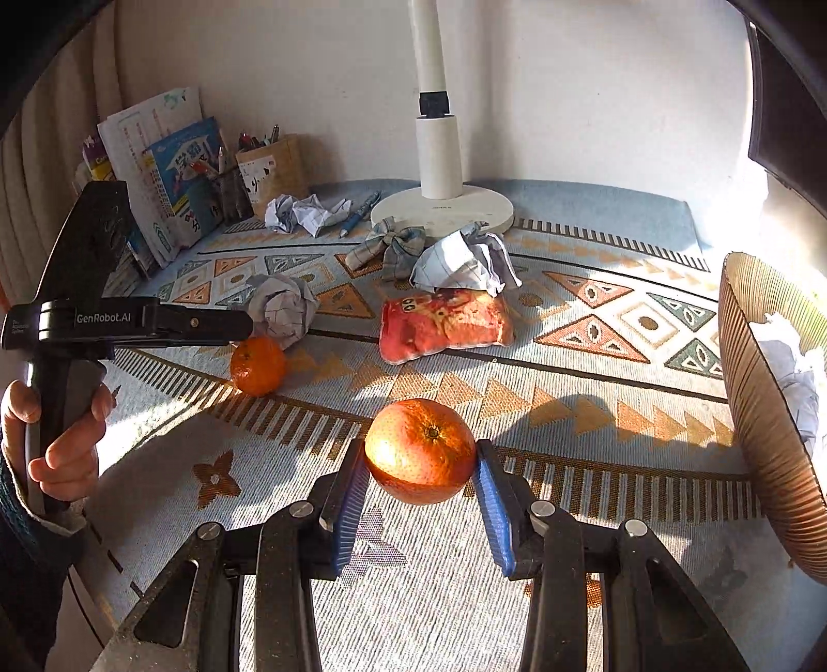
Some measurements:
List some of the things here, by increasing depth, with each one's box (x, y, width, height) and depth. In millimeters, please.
crumpled white paper: [410, 222, 112, 74]; 183 mm
red snack packet: [379, 288, 135, 76]; 191 mm
crumpled white paper: [238, 274, 81, 76]; 199 mm
crumpled white paper: [265, 194, 88, 43]; 334 mm
brown pen holder: [236, 135, 73, 84]; 344 mm
blue book: [144, 117, 79, 130]; 382 mm

